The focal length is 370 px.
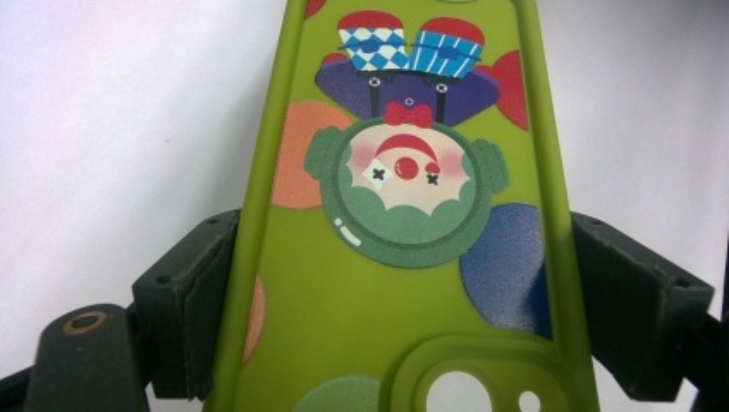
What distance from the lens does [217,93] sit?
177 millimetres

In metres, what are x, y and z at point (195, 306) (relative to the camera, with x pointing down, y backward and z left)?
(0.017, -0.061, 0.028)

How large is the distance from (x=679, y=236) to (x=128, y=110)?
0.872ft

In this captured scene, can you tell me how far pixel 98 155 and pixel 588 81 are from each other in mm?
246

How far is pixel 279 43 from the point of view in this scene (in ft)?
0.308

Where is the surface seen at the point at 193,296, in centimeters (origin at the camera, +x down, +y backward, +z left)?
(1.5, -6.0, 2.8)

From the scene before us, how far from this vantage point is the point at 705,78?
0.210 metres

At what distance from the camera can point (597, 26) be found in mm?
215

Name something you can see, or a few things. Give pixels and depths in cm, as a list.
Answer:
- green case [404, 224]: 7.5 cm

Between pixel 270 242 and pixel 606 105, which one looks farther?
pixel 606 105

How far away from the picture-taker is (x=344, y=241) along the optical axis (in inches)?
2.92

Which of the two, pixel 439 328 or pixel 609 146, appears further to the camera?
pixel 609 146

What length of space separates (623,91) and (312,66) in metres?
0.191

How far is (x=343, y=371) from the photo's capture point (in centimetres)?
6.5

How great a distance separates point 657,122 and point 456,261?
19.4cm

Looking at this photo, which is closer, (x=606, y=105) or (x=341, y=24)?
(x=341, y=24)

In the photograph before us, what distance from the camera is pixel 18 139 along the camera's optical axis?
160 mm

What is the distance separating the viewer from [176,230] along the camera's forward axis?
154 millimetres
